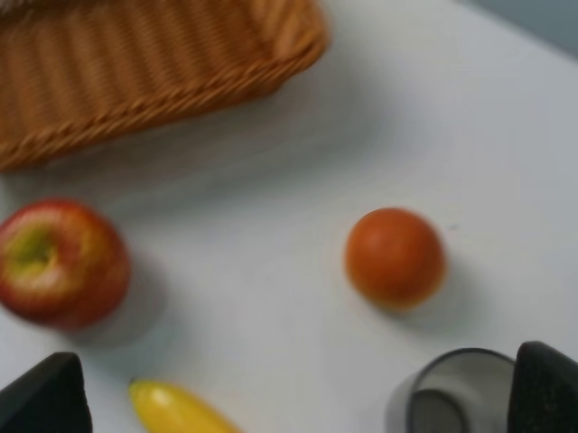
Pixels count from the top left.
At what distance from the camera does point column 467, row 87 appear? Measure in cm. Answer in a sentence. In this image, the depth of point column 467, row 87 is roughly 44.6 cm.
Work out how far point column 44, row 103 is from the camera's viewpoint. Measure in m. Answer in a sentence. Point column 44, row 103 sits 0.413 m from the camera.
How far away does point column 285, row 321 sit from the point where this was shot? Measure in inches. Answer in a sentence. Point column 285, row 321 sits 14.5 in from the camera.
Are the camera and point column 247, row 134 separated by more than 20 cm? yes
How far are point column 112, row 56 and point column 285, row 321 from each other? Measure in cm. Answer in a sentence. The direct distance between point column 112, row 56 and point column 285, row 321 works out to 24.7 cm.
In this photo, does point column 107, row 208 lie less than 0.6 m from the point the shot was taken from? yes
